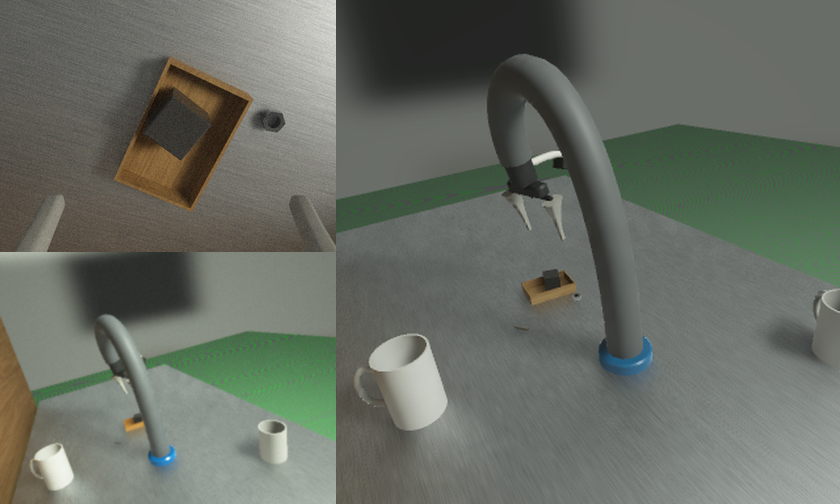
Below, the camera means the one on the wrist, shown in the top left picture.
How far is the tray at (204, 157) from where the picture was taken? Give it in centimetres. 26.5
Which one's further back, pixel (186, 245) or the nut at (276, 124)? pixel (186, 245)
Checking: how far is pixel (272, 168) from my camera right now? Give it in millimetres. 269
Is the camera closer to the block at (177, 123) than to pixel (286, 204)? yep
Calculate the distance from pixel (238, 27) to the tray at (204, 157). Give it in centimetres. 10.5
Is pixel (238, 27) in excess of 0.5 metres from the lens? nope
